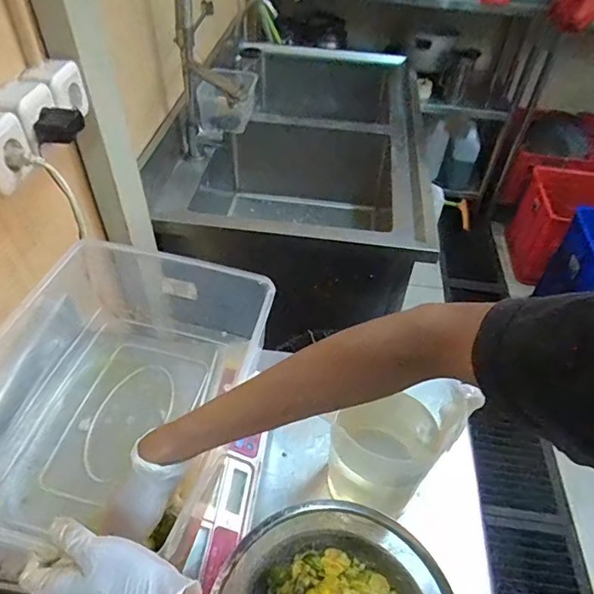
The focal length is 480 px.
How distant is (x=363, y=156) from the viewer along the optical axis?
1.489m

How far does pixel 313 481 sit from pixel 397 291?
598 millimetres

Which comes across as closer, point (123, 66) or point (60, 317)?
point (60, 317)

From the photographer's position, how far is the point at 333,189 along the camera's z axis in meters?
1.636

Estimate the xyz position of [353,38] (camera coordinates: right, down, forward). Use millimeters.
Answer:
(266, -1219, 2254)

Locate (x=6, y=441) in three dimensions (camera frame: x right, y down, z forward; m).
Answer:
(-0.350, 0.174, 0.574)

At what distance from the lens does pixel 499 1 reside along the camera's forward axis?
188.3 cm

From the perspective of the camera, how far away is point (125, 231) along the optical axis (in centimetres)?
92.6

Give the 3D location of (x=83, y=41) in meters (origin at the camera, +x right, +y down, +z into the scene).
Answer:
(-0.315, -0.377, 0.703)

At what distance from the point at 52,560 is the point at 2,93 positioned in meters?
0.545

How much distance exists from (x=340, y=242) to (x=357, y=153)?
1.803 ft

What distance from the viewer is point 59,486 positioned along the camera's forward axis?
548 mm

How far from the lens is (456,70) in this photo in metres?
2.215

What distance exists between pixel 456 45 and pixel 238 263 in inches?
61.05

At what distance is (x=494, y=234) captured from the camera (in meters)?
2.308

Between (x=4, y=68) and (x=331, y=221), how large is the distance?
1.132m

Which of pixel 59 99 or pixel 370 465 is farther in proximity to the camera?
pixel 59 99

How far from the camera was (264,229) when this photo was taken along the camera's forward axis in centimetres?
108.6

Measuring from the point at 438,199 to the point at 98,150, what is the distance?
1.910 m

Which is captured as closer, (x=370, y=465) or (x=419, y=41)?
(x=370, y=465)

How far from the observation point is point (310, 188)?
166.4 cm

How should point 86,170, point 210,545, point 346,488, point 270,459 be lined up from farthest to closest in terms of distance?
point 86,170 > point 270,459 > point 346,488 > point 210,545

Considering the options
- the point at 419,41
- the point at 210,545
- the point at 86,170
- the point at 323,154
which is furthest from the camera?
the point at 419,41
